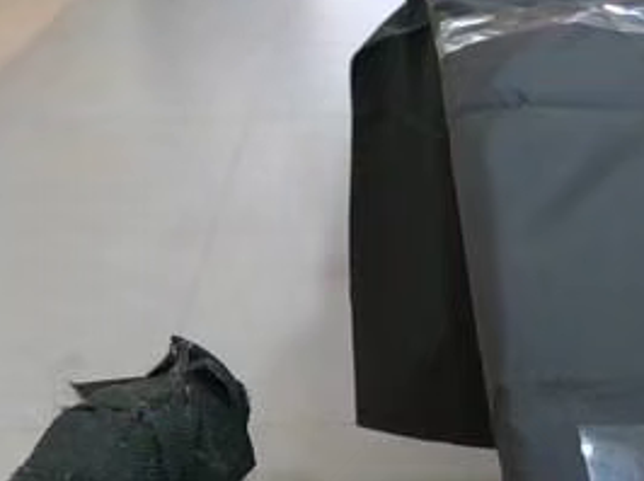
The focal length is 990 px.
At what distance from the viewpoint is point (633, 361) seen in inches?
9.85

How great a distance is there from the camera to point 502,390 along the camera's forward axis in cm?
25.2

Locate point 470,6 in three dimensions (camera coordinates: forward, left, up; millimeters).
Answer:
(528, -80, 126)

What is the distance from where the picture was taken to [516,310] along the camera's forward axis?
277 mm

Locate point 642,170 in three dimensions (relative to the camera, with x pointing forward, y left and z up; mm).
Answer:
(349, -117, 26)

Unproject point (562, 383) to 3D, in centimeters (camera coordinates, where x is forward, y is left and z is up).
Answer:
(24.7, -6.2, -3.7)

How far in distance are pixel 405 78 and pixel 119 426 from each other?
659 millimetres

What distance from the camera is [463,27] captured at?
19.67 inches

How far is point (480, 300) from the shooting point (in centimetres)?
29.3

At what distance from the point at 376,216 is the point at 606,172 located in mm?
476

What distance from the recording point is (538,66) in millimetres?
446

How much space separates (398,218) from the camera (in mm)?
797

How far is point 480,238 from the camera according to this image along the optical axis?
31.8 centimetres

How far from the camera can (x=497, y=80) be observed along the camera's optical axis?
42.9cm
